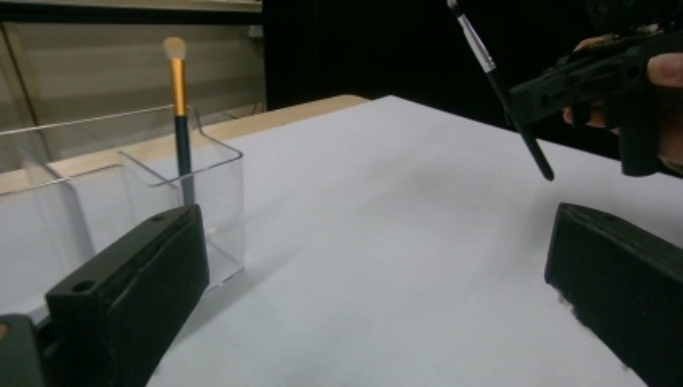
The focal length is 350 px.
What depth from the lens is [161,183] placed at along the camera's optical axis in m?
0.16

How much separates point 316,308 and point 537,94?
0.663 feet

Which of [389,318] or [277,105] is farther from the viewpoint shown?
[277,105]

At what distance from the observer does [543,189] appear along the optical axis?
407 mm

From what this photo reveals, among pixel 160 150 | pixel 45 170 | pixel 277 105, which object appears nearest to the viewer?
pixel 45 170

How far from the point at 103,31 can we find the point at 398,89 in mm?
1097

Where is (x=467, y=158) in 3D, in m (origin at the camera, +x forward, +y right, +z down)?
(0.462, 0.166, -0.046)

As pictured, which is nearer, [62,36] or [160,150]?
[160,150]

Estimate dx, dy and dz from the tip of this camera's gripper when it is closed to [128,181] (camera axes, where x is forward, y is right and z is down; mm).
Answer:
(35, -101, -13)

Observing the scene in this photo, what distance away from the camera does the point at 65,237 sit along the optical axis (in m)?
0.14

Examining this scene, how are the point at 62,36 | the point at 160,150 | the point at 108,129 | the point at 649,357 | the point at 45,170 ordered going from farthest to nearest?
the point at 62,36
the point at 160,150
the point at 108,129
the point at 45,170
the point at 649,357

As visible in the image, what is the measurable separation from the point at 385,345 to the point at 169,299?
6.28 inches

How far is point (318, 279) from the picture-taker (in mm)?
241

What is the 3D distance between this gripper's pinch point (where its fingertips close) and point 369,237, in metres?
0.18

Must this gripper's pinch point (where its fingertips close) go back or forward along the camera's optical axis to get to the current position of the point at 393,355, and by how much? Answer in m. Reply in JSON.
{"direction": "forward", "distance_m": 0.083}

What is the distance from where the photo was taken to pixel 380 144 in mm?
473

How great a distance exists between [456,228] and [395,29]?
1202mm

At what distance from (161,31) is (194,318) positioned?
1.53 metres

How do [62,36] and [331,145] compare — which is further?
[62,36]

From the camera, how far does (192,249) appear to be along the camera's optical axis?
0.260ft

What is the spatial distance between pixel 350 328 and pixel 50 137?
0.19 metres

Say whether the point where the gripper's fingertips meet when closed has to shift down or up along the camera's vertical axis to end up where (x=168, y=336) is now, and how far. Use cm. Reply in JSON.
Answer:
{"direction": "down", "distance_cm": 2.1}

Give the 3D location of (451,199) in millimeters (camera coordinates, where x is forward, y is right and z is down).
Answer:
(363, 114, 6)

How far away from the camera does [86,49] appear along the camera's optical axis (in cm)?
120.4

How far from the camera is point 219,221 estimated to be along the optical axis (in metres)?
0.20

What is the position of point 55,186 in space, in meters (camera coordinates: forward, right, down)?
(0.128, -0.106, -0.003)

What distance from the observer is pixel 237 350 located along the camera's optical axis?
188 millimetres
